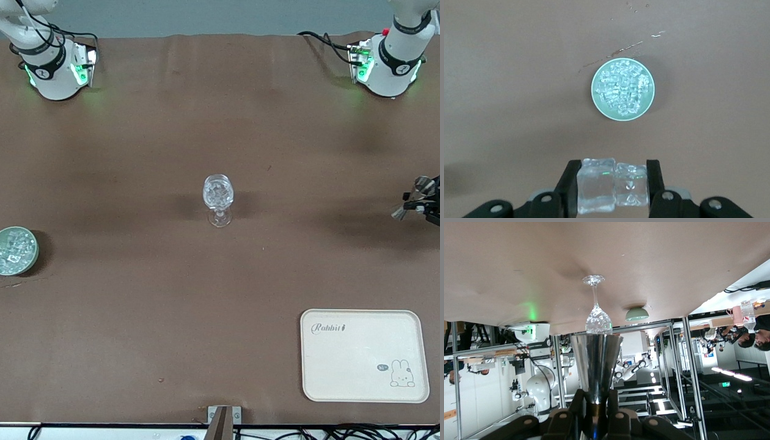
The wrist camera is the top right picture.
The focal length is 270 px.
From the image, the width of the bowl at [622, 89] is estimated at 0.136 metres.
